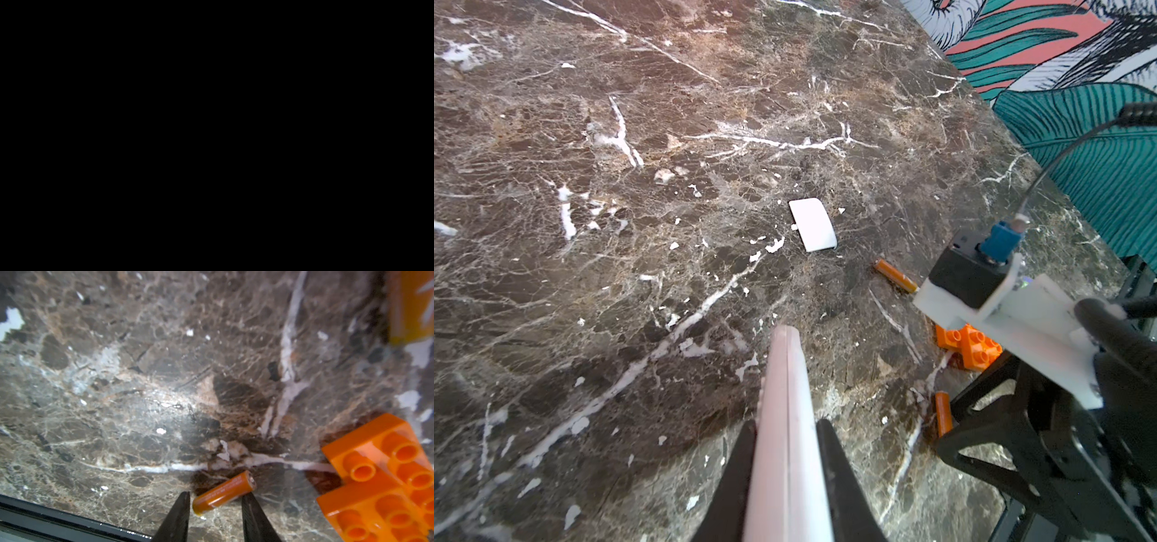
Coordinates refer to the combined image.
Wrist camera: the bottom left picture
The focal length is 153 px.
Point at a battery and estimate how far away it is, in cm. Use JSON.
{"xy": [223, 492], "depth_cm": 9.0}
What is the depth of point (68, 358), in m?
0.081
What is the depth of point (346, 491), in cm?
7.2
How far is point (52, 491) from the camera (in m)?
0.126
